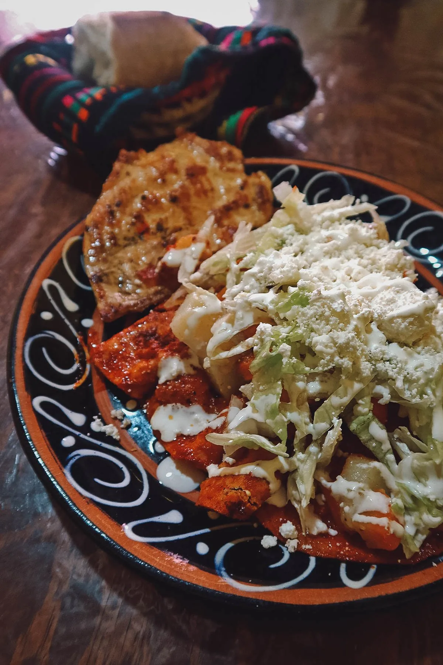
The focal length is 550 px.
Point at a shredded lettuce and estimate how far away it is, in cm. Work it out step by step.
Position in the image: (247, 442)
Opposite edges: (206, 435), (285, 449)
Size in pixels = sqrt((285 - 206)^2 + (449 - 435)^2) = 80 px
Real size: about 4.0 cm
Depth = focal length * real size / size in pixels = 550 * 4.0 / 80 = 27.5 cm
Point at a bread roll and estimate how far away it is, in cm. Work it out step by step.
Position in the image: (132, 47)
Opposite edges: (74, 51), (206, 43)
Size in pixels = sqrt((206 - 74)^2 + (51 - 43)^2) = 132 px
Real size: about 10.9 cm
Depth = focal length * real size / size in pixels = 550 * 10.9 / 132 = 45.4 cm
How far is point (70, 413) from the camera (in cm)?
30.1
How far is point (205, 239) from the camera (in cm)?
35.0
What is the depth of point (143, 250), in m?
0.36
